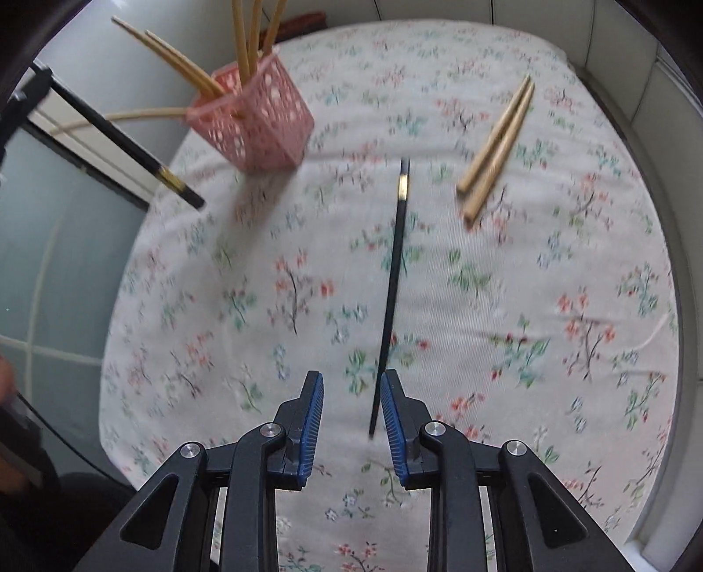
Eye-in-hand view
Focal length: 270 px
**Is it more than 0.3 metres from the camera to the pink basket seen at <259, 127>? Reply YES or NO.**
NO

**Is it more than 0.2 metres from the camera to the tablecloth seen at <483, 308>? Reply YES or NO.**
NO

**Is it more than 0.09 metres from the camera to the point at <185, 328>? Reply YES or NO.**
YES

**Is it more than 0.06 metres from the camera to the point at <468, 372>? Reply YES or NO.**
YES

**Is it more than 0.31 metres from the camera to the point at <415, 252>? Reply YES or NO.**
NO

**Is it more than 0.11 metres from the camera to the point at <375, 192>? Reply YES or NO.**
YES

